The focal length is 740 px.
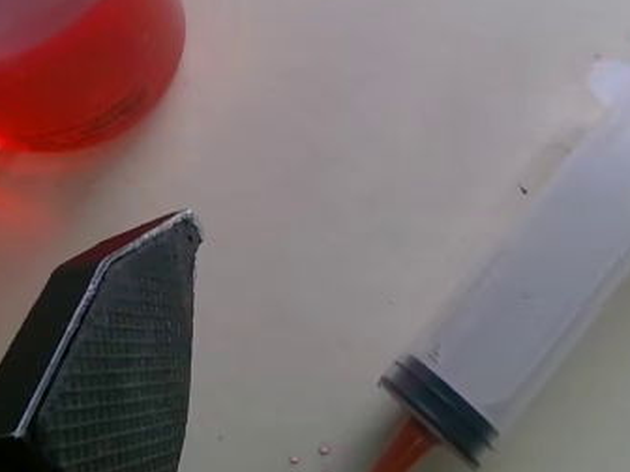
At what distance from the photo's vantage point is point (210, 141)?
22.7cm

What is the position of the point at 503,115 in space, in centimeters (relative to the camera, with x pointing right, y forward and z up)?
(6.0, 22.8, 3.8)

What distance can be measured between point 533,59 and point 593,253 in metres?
0.067

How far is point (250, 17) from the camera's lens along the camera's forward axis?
0.235 m

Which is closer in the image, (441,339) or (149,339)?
(149,339)

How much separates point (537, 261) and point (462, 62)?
0.068 metres

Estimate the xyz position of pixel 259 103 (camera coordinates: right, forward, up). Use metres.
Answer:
(-0.017, 0.230, 0.041)

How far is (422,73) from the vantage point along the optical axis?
0.232 m

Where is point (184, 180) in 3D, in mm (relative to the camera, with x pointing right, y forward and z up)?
(-39, 225, 17)

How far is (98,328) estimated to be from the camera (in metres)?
0.074

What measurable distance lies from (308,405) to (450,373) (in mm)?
40

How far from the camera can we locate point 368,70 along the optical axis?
0.232m

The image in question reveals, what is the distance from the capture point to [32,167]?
0.739ft

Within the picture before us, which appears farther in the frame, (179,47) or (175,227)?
(179,47)

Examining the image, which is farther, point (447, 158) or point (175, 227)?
point (447, 158)

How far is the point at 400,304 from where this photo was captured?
0.705 ft

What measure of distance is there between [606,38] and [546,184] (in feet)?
0.190

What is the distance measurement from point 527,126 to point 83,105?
132mm

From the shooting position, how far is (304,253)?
0.722ft

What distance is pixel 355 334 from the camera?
0.702 feet

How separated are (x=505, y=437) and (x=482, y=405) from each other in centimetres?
1.3
